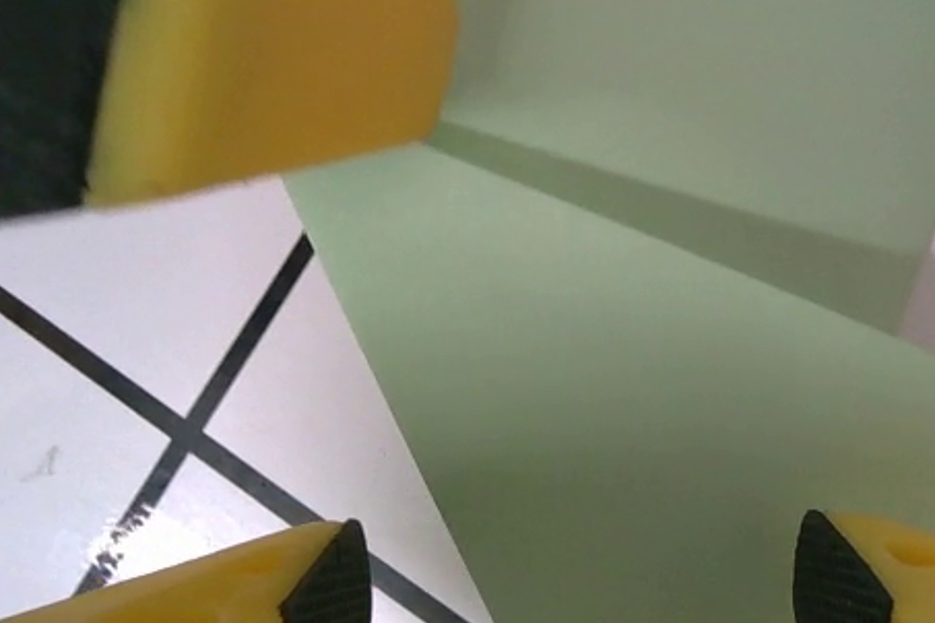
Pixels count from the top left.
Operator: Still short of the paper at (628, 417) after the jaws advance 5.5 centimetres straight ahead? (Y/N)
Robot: N
